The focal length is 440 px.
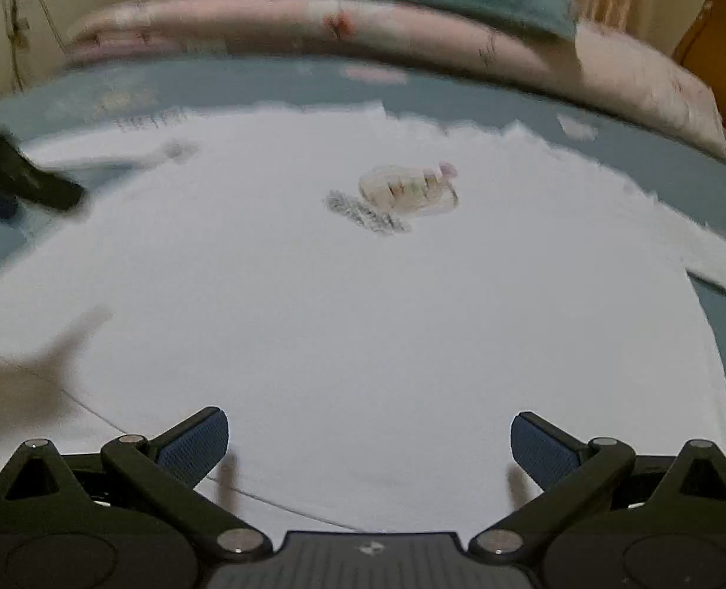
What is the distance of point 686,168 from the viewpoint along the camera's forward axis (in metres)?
0.558

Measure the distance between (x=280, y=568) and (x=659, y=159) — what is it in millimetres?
745

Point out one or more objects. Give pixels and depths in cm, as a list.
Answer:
- shirt [357, 319]: 22.5 cm

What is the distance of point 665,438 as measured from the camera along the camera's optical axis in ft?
0.549

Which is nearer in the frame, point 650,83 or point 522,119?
point 522,119

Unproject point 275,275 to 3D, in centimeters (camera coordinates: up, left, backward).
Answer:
(1.1, 5.1, -25.1)

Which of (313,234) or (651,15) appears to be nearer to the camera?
(313,234)

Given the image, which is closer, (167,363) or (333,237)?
(167,363)

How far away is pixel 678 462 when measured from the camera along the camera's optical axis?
67mm

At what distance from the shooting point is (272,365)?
0.649 feet

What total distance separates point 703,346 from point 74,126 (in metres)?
0.761

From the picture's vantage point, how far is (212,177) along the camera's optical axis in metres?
0.354

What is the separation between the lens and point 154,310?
221 mm

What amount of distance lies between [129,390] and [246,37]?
1014 millimetres

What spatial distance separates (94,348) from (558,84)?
2.941 feet

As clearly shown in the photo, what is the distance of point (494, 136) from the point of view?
47.0 centimetres

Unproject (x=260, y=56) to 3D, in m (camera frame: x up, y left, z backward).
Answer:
(0.574, 0.248, -0.928)

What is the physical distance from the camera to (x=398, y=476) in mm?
157
